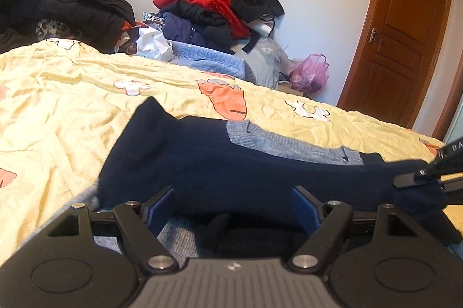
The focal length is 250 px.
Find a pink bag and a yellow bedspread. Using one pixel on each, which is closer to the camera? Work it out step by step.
Pink bag: pixel (311, 71), depth ≈ 182.8 cm
Yellow bedspread: pixel (56, 110), depth ≈ 24.2 cm
Depths: 24.2 < 182.8
Closer to the camera: yellow bedspread
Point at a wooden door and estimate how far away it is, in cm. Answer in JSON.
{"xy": [406, 32], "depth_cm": 174.1}
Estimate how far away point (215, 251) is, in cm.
14.4
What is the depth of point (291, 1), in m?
1.913
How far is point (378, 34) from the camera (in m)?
1.824
